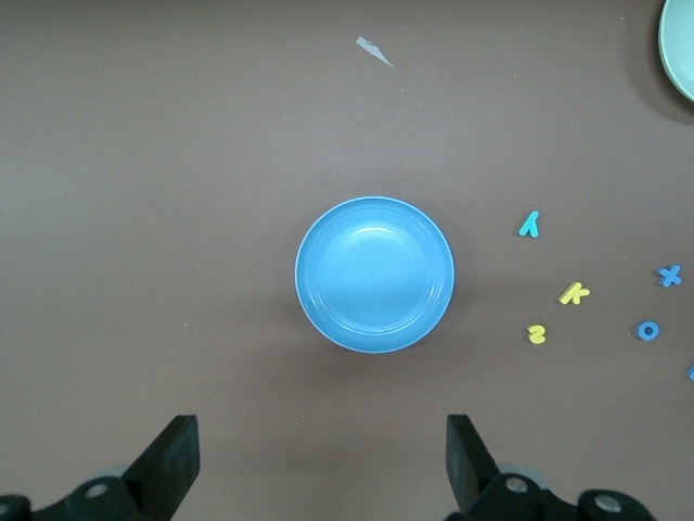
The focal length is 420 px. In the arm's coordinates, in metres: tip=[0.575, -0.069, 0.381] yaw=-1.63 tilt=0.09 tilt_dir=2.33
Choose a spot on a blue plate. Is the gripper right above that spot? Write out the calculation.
Blue plate: pixel (374, 271)
Where the gripper would land: (361, 267)
Error right in the image ≈ 0.016 m
Error up in the image ≈ -0.006 m
Image right, in the arm's axes = (cos(yaw), sin(yaw)) = (cos(-1.63), sin(-1.63)) = (-0.059, -0.998)
Image up, in the arm's axes = (-sin(yaw), cos(yaw)) = (0.998, -0.059)
Move = error right · image right + error up · image up = 0.016 · (-0.059, -0.998) + (-0.006) · (0.998, -0.059) = (-0.007, -0.016) m
Goal = tip + move = (0.575, -0.069) + (-0.007, -0.016) = (0.568, -0.085) m
Distance to move = √((-0.007)² + (-0.016)²) = 0.017 m
Lined up (within 0.02 m)? 0.017 < 0.02, so yes
